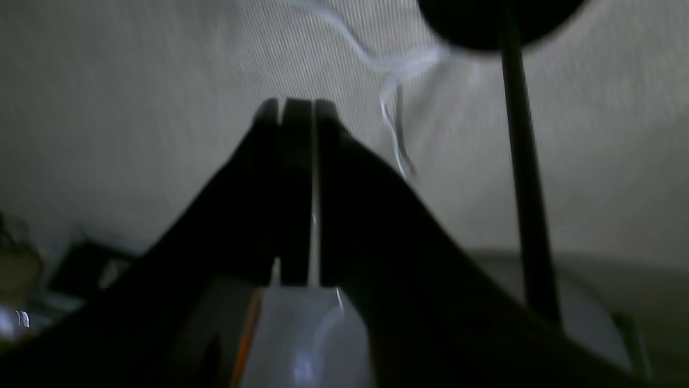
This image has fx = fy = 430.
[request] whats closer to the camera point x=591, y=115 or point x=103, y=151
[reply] Point x=591, y=115, I think.
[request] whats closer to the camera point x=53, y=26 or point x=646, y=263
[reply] Point x=53, y=26, I think.
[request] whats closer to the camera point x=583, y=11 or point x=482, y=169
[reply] Point x=583, y=11, I think.
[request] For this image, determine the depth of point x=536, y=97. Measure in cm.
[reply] Depth: 71.9 cm.
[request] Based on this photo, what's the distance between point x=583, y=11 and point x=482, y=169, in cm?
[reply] About 34.6 cm.
